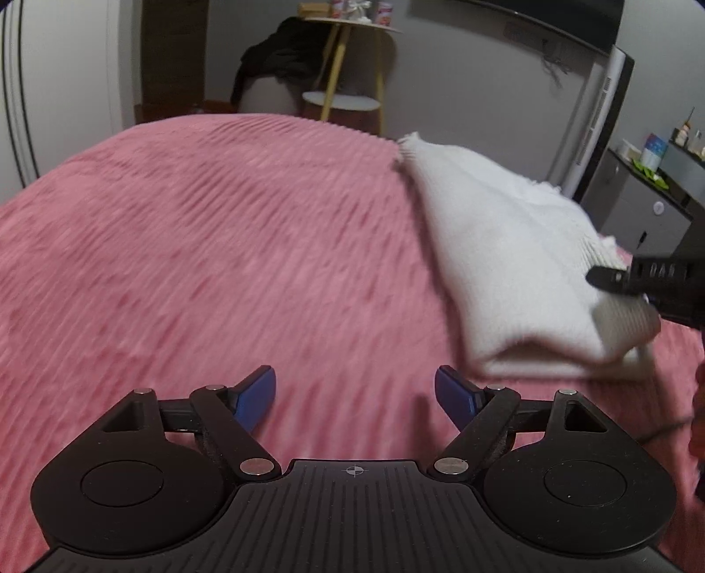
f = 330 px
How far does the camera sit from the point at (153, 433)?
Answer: Around 2.6 in.
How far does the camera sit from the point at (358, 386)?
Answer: Around 6.9 in.
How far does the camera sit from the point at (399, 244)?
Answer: Around 10.4 in.
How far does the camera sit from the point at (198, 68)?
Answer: Around 71.3 in.
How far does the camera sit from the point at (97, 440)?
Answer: Around 2.2 in.
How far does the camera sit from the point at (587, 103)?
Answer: Around 41.4 in.
